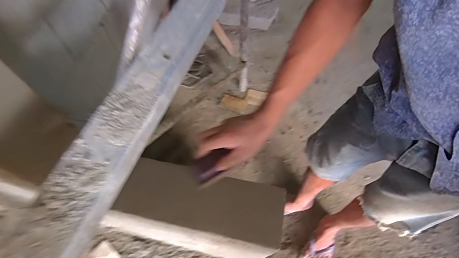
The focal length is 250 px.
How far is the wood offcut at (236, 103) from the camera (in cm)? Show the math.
Endpoints: (221, 99), (247, 107)
Actual size ≈ 16.4 cm
Apparent size = √((247 - 221)² + (107 - 99)²) = 27 px
Depth = focal length · actual size / apparent size = 250 · 16.4 / 27 = 151.9 cm
